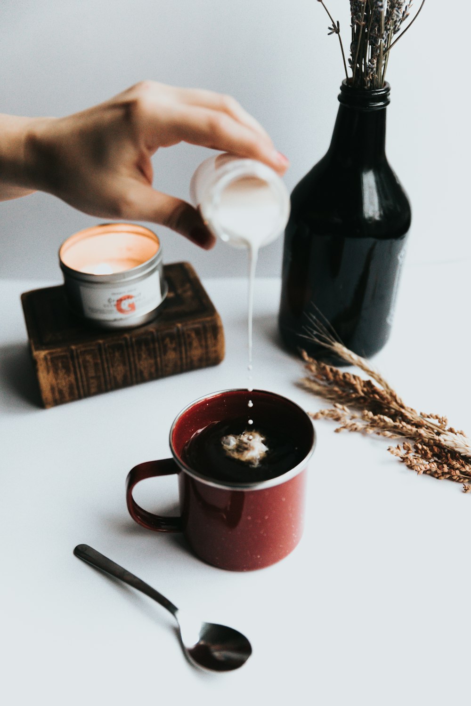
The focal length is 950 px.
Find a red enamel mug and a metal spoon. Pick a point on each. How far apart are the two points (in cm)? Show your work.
Red enamel mug: pixel (233, 504), depth ≈ 57.7 cm
Metal spoon: pixel (190, 629), depth ≈ 58.4 cm
Offset across the image ≈ 8.2 cm
Depth offset = 58.4 - 57.7 = 0.7 cm
Distance = sqrt(offset across the image^2 + depth offset^2) = sqrt(8.2^2 + 0.7^2) = 8.2 cm
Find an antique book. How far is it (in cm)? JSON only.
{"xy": [121, 348], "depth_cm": 74.6}
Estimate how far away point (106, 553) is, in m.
0.632
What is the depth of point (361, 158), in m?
0.696
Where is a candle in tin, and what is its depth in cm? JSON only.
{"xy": [114, 274], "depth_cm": 72.2}
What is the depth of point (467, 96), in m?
0.840
